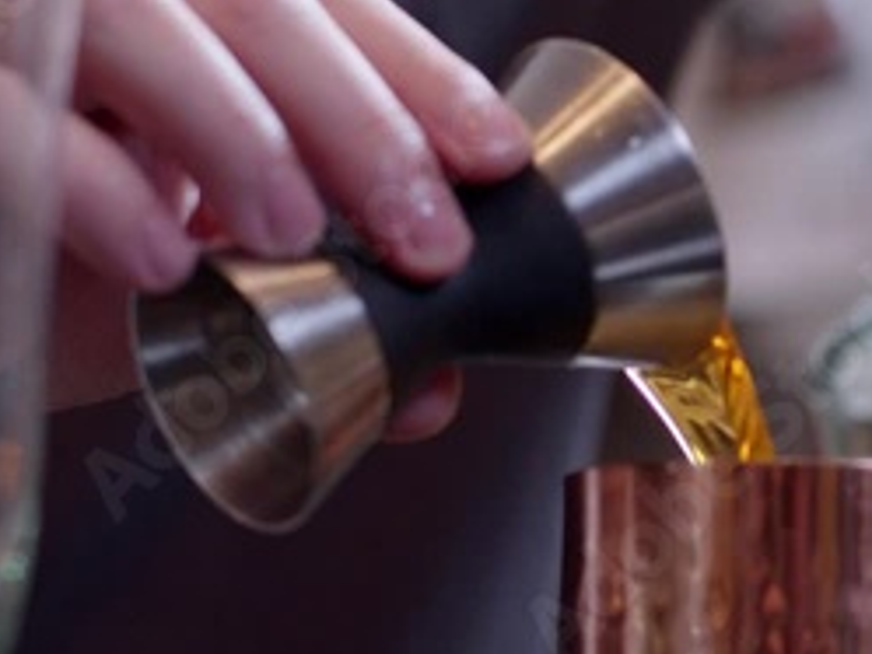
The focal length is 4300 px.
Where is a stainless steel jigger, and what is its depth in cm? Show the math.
Position in the image: (513, 302)
Edges: (169, 435), (695, 169)
Apparent size = √((695 - 169)² + (435 - 169)²) = 589 px
Physical size ≈ 8.6 cm
Distance = focal length × physical size / apparent size = 4300 × 8.6 / 589 = 62.8 cm
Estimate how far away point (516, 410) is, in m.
0.96
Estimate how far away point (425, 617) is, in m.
0.95
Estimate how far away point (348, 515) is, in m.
0.94
